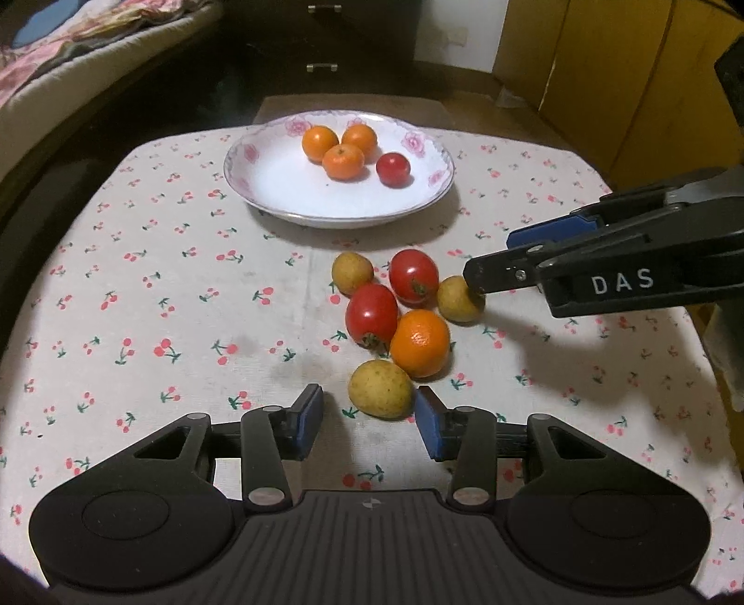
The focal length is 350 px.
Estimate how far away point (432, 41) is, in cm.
108.1
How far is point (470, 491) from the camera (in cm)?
6.3
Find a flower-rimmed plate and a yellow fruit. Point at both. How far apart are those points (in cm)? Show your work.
Flower-rimmed plate: at (267, 166), depth ~ 27.4 cm
Yellow fruit: at (461, 305), depth ~ 19.3 cm
Difference across the image ~ 18.7 cm
Depth difference = 27.4 - 19.3 = 8.1 cm
Total distance = sqrt(difference across the image**2 + depth difference**2) = sqrt(18.7**2 + 8.1**2) = 20.4 cm
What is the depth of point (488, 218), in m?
0.273
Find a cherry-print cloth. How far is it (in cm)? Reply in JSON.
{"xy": [176, 301], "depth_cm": 19.5}
